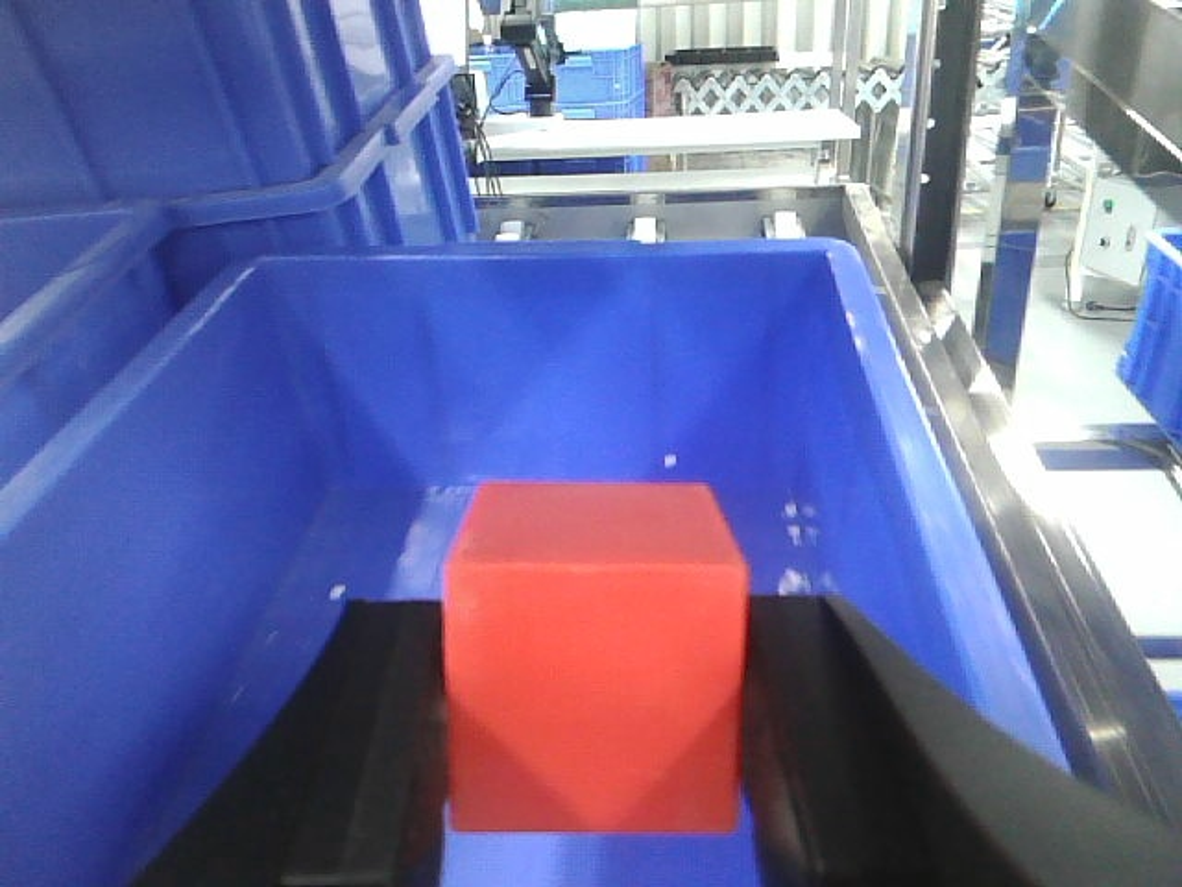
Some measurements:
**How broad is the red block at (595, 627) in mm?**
35 mm

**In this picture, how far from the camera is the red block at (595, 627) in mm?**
105 mm

